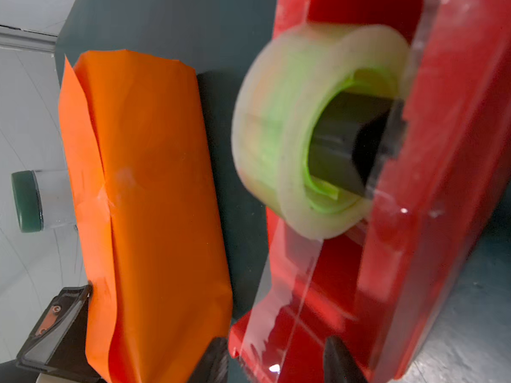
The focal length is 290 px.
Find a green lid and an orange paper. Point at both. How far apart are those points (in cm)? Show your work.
Green lid: at (23, 179), depth: about 39.9 cm
Orange paper: at (131, 119), depth: about 18.9 cm
Difference across the image: about 25.0 cm
Depth difference = 39.9 - 18.9 = 21.0 cm
Distance = sqrt(difference across the image^2 + depth difference^2) = sqrt(25.0^2 + 21.0^2) = 32.6 cm
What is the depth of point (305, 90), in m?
0.061
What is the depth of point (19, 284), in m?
0.669
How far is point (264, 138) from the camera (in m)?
0.065
